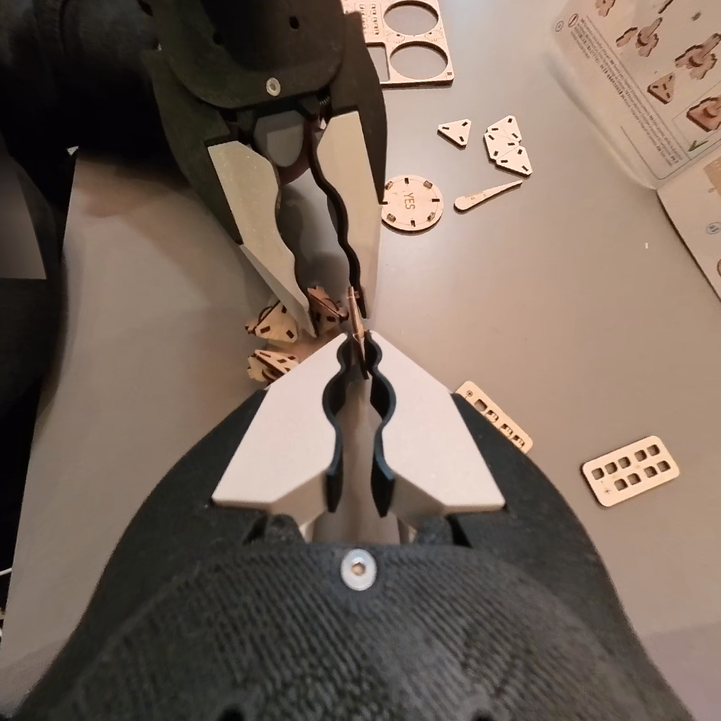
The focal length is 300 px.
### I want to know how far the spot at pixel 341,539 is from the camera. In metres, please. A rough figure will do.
0.17 metres

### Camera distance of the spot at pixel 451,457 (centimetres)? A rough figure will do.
7 centimetres

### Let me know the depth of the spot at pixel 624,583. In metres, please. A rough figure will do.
0.17 metres

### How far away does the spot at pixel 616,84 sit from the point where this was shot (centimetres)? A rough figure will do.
25 centimetres

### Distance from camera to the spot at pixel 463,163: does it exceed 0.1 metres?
yep

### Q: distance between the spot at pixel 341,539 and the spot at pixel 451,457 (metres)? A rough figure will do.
0.13 metres

